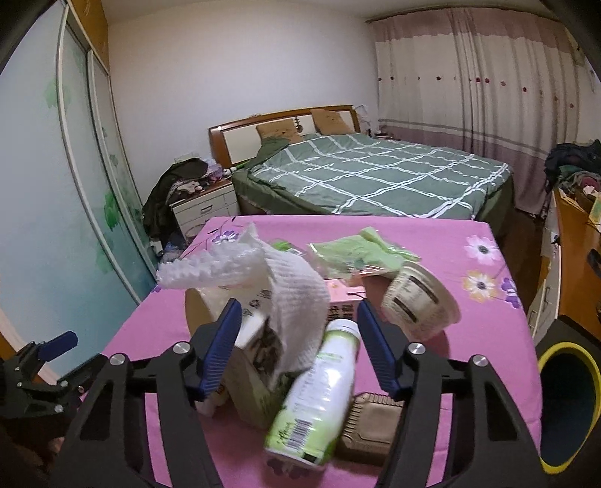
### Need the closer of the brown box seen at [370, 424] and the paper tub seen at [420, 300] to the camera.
The brown box

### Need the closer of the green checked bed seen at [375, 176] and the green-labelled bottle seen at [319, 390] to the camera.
The green-labelled bottle

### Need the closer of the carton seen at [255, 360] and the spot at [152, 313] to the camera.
The carton seen at [255, 360]

